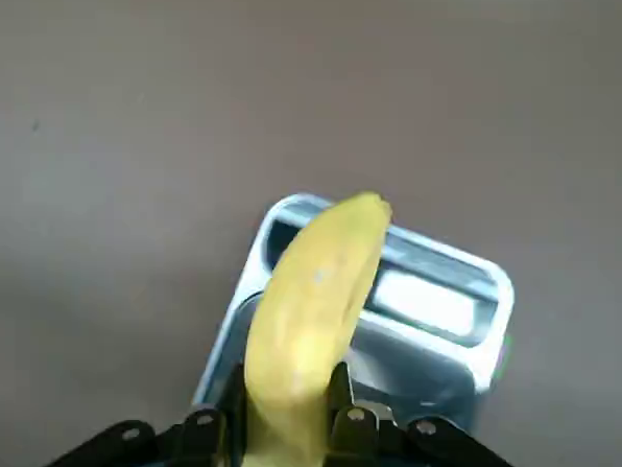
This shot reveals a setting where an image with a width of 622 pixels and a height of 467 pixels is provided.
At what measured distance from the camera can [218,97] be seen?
0.284 meters

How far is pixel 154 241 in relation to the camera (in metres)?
0.266

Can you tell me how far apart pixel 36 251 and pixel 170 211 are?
9.1 cm

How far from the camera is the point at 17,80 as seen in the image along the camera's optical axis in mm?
287

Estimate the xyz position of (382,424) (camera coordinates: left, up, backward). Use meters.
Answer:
(-0.020, -0.055, -0.114)

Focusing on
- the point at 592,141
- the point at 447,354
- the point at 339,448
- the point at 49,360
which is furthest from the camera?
the point at 592,141

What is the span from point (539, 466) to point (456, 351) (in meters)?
0.091

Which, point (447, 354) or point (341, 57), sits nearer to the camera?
point (447, 354)

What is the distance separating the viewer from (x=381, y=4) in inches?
11.72

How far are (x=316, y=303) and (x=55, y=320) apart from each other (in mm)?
209

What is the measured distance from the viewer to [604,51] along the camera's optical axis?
11.46 inches

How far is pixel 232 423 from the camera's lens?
0.115 meters

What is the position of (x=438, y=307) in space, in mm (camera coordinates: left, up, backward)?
(-76, -44, -238)

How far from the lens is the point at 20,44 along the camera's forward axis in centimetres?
29.2

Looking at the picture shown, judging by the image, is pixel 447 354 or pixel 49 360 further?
pixel 49 360

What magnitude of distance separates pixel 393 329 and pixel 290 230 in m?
0.087

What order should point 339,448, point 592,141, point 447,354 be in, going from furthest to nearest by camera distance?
point 592,141, point 447,354, point 339,448

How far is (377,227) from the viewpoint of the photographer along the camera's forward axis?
0.514ft

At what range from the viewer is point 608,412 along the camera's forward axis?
0.809 ft

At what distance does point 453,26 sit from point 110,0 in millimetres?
253

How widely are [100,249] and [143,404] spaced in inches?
4.06

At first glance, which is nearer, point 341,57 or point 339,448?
point 339,448

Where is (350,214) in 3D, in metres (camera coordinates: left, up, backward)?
(-0.015, 0.007, -0.154)
